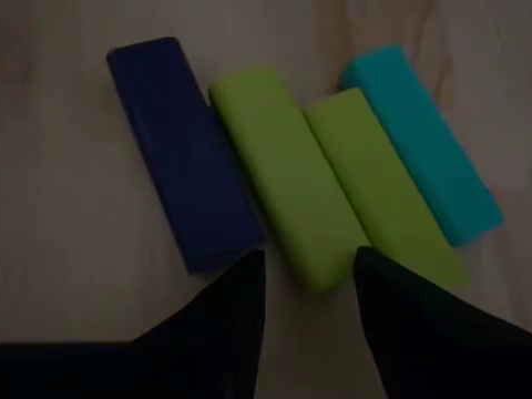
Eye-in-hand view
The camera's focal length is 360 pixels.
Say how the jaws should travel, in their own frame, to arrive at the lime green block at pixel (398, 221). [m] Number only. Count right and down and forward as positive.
+0.027, -0.012, +0.007
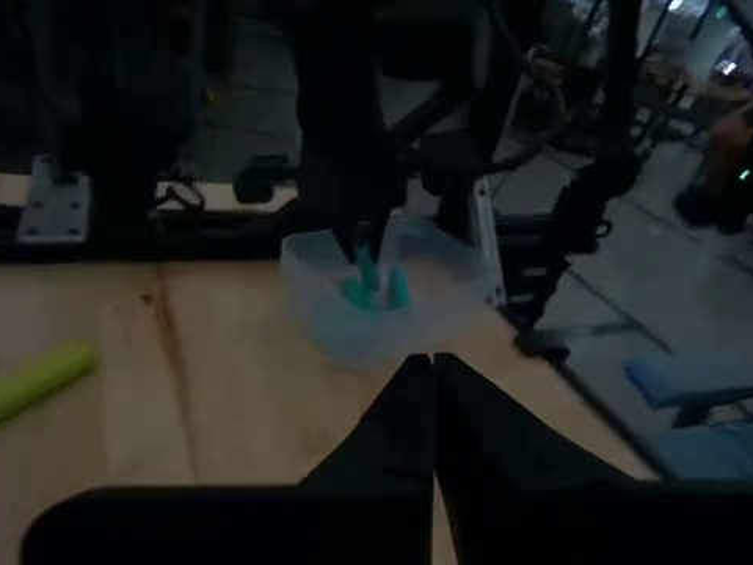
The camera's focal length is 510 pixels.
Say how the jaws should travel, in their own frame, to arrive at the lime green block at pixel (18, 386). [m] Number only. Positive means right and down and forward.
-0.239, +0.109, +0.174
